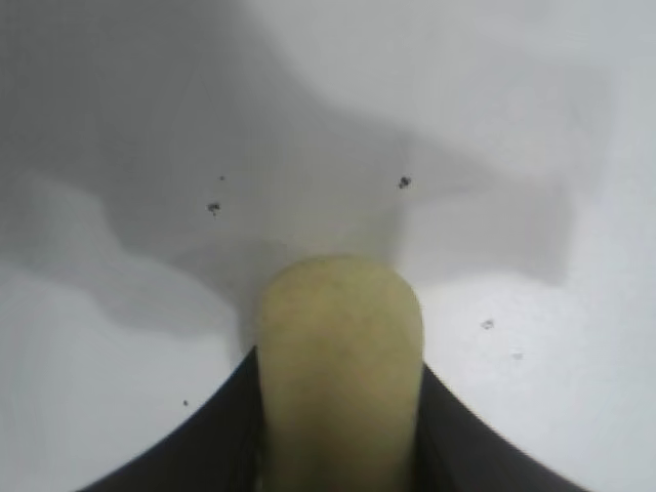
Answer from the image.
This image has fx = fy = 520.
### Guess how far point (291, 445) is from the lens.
9.4 centimetres.

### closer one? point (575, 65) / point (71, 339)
Point (575, 65).

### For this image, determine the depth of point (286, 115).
12.6 centimetres.

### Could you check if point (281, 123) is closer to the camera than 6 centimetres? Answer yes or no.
No.

